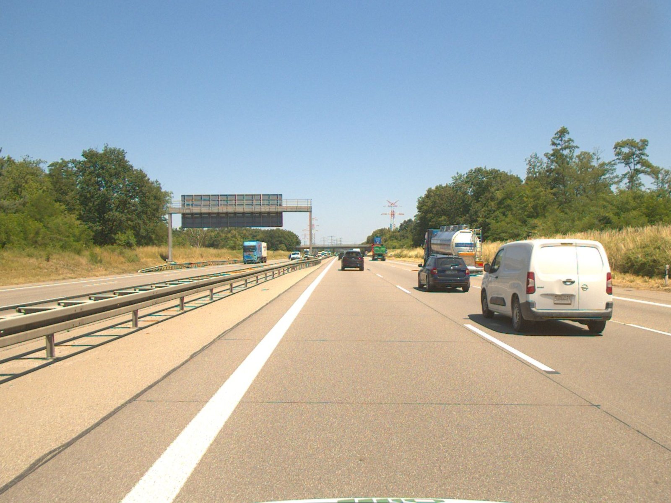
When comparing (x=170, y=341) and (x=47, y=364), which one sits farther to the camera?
(x=170, y=341)

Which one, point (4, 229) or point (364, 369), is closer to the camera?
point (364, 369)

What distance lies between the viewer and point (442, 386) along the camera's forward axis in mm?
7907

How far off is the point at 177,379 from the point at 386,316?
894 cm

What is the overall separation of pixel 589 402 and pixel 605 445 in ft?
5.30

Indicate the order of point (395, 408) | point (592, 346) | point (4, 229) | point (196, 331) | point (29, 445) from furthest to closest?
point (4, 229)
point (196, 331)
point (592, 346)
point (395, 408)
point (29, 445)

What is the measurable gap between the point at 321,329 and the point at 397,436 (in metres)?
7.96

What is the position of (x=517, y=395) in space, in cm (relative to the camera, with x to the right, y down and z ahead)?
(198, 149, 731)

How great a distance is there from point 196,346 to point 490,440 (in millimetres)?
6685

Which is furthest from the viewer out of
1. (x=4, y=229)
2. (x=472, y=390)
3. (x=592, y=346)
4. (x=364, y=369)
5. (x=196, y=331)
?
(x=4, y=229)

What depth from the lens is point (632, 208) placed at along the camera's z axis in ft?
210

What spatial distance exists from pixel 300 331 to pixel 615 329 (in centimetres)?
592

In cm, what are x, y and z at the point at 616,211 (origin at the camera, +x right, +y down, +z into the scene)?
(2697, -368, 6414)

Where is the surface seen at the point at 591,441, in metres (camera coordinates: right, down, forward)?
(2.11, 1.49, 5.53)

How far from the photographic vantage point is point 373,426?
19.9 ft

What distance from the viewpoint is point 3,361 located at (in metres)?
9.65

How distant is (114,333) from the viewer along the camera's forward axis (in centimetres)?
1291

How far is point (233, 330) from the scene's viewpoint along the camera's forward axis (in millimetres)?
13500

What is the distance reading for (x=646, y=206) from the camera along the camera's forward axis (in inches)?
2475

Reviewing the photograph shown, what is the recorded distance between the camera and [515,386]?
7902 mm

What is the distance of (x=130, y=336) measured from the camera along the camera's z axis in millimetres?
12587

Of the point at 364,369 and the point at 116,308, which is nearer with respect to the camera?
the point at 364,369

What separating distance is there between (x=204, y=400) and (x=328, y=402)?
50.9 inches
